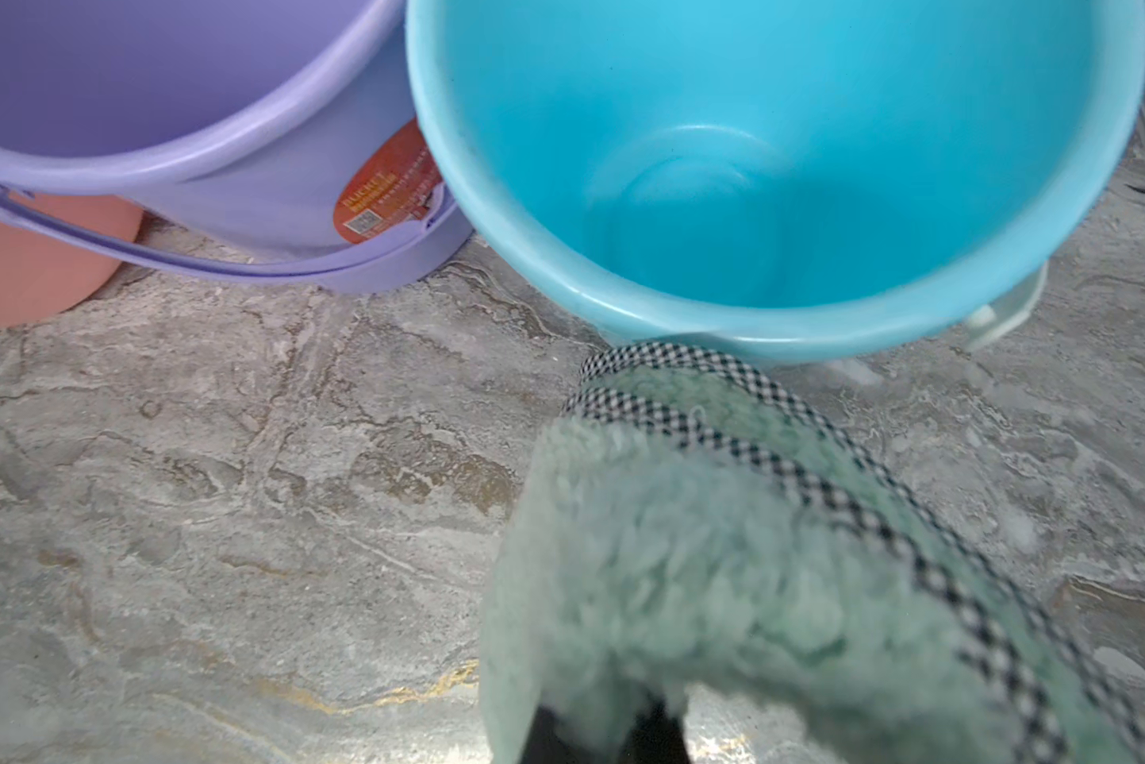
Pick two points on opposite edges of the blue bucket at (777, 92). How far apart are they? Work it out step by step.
Actual size ≈ 19.2 cm
Edge pixels: (418, 113), (1135, 113)
Apparent size = 1135 - 418 = 717 px
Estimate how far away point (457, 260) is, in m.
0.351
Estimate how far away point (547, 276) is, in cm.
13.8
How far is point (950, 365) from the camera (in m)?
0.312
